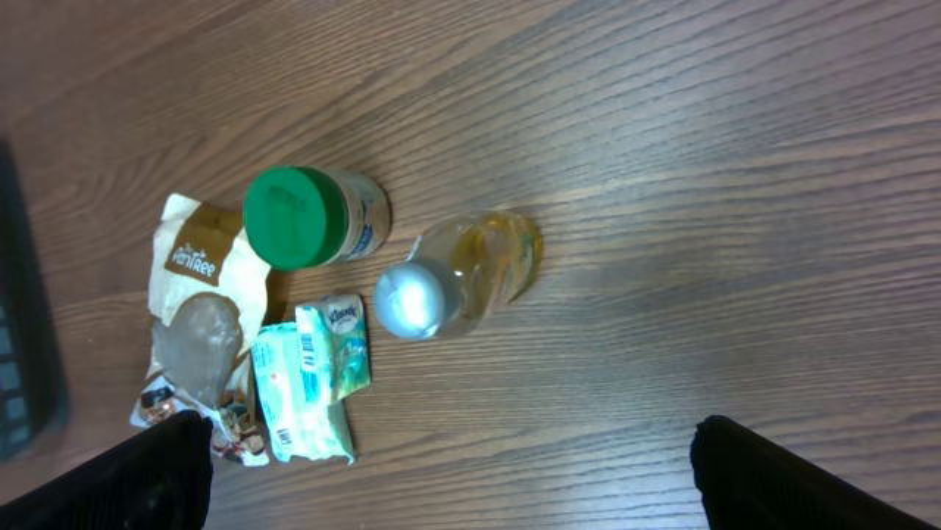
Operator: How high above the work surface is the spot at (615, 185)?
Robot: 0.000 metres
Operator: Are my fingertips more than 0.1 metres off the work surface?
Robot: yes
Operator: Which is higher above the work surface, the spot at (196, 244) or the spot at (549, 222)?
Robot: the spot at (196, 244)
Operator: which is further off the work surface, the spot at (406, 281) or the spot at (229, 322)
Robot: the spot at (406, 281)
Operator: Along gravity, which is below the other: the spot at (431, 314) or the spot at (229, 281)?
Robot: the spot at (229, 281)
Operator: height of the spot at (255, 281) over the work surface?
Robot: 0.036 metres
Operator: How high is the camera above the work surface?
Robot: 0.327 metres
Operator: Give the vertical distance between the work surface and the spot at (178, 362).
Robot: 0.037 metres
